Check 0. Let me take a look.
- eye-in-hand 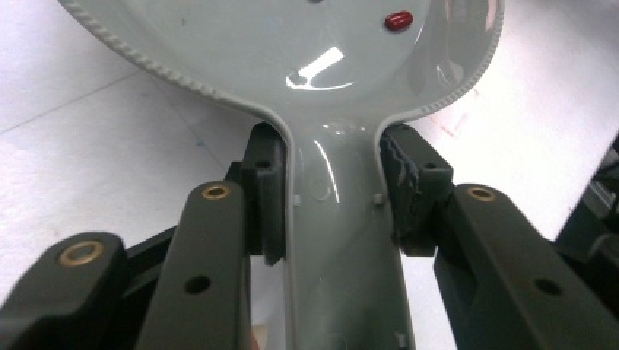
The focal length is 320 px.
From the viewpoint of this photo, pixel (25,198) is 4.4 inches away.
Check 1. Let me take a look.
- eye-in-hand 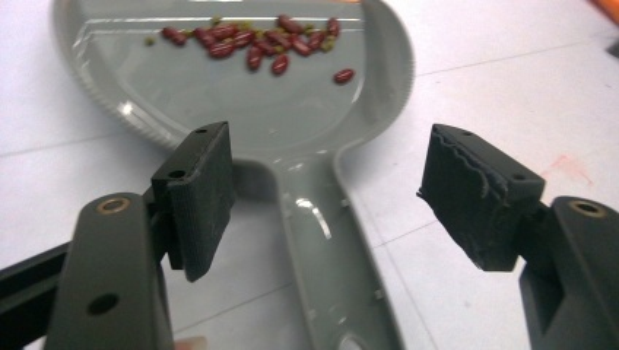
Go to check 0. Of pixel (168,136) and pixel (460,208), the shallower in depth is pixel (460,208).
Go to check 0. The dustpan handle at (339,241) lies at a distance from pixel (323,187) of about 0.6 inches.
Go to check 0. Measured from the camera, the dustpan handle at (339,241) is 3.2 inches away.
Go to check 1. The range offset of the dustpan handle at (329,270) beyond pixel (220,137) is 1.7 inches.
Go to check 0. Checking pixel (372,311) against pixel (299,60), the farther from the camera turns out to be pixel (299,60).
